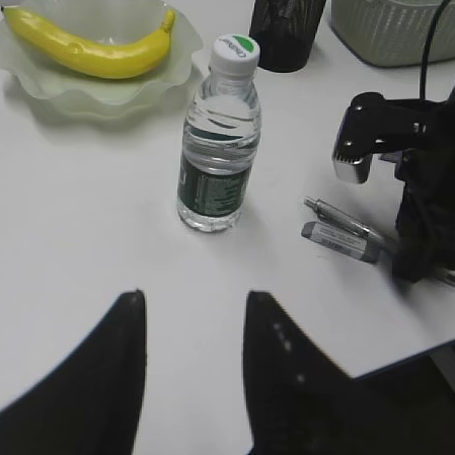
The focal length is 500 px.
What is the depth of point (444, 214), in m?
0.336
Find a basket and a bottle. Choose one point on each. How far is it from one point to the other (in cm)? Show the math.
Basket: at (384, 8), depth: about 55.3 cm
Bottle: at (222, 118), depth: about 34.3 cm
Offset across the image: about 24.6 cm
Depth offset = 55.3 - 34.3 = 21.0 cm
Straight-line distance = sqrt(offset across the image^2 + depth offset^2) = sqrt(24.6^2 + 21.0^2) = 32.3 cm
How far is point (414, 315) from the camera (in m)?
0.395
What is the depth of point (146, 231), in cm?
42.8
